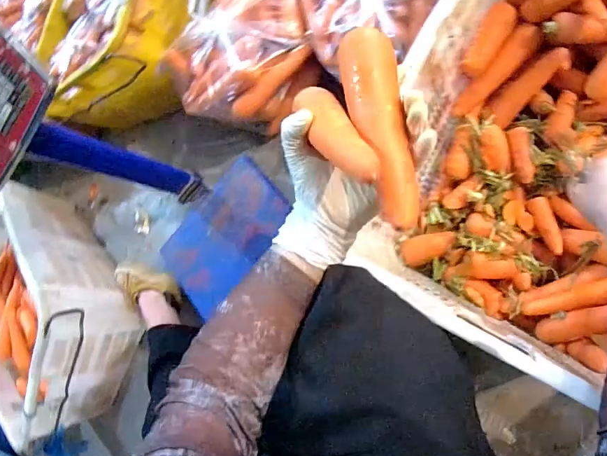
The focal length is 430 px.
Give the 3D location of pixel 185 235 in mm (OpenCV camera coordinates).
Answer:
(-257, 12, 914)

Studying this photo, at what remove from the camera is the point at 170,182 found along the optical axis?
0.903 meters

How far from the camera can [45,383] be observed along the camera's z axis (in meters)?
0.805

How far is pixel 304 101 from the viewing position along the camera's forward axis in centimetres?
38.3

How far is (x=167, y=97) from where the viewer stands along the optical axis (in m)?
1.095

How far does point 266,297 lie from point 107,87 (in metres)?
0.726

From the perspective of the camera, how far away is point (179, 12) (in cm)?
86.8

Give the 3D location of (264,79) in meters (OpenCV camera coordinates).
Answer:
(-0.078, -0.279, 0.781)

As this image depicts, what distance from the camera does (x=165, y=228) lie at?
107.5 centimetres

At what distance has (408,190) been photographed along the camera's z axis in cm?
32.5

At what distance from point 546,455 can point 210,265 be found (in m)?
0.766

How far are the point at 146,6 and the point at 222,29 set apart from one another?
0.646 feet

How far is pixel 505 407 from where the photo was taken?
667mm

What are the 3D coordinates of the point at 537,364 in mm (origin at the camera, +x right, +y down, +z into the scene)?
(245, 142, 389)

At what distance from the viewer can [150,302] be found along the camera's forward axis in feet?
2.978
